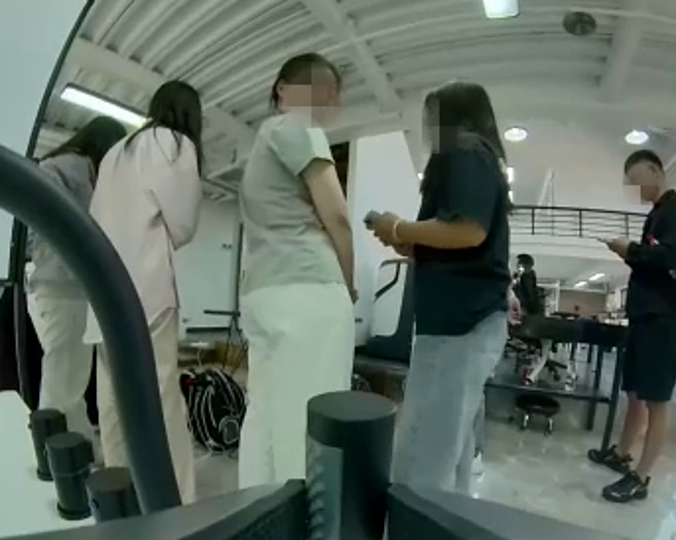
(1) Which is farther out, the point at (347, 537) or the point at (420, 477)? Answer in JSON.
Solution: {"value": "point at (420, 477)"}
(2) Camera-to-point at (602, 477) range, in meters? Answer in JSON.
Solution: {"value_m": 0.995}
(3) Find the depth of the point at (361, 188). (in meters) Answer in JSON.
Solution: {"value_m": 3.093}
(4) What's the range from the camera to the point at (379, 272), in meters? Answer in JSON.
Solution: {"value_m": 3.249}
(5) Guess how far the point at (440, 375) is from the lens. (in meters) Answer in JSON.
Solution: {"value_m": 0.678}
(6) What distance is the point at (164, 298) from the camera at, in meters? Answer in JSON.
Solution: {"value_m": 0.765}
